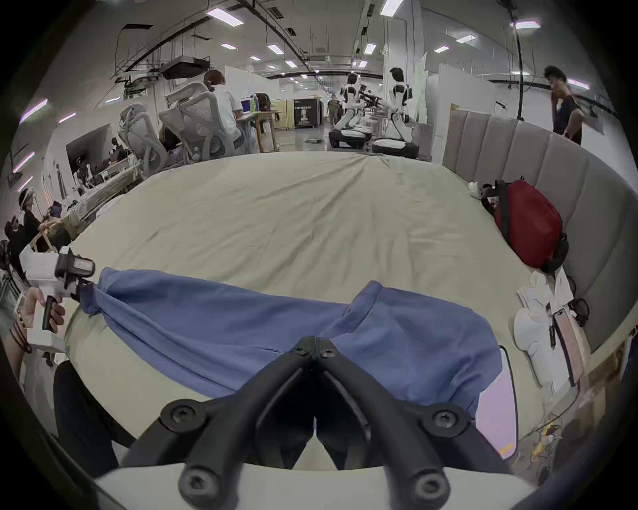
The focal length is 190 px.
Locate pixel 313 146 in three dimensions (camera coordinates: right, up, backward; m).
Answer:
(-0.110, 2.296, -3.565)

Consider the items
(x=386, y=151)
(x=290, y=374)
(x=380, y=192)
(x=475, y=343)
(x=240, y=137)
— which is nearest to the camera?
(x=290, y=374)

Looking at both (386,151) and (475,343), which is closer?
(475,343)

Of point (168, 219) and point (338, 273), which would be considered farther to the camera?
point (168, 219)

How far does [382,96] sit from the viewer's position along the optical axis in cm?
188.9

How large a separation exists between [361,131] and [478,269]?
3.74 meters

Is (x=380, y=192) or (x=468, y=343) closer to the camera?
(x=468, y=343)

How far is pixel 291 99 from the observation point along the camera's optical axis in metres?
5.51

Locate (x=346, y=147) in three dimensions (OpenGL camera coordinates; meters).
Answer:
(0.520, 2.050, -3.209)

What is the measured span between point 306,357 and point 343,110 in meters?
4.08

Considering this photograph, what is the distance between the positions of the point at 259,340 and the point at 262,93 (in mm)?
2346

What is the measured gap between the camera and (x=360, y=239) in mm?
328

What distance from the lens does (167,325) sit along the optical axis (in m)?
0.17

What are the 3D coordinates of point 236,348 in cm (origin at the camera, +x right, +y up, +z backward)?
(-8.4, -9.4, -16.5)

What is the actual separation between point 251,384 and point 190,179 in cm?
90.6

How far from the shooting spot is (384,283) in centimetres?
25.5

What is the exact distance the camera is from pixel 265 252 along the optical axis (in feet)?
1.00

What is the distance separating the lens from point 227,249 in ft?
1.02

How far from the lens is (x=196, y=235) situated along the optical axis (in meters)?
0.34

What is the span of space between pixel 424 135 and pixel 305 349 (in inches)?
144.68

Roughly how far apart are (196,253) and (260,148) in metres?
1.82

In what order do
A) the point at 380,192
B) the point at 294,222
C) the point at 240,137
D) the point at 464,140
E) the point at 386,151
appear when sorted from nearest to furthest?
the point at 294,222, the point at 380,192, the point at 464,140, the point at 240,137, the point at 386,151

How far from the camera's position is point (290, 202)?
435mm
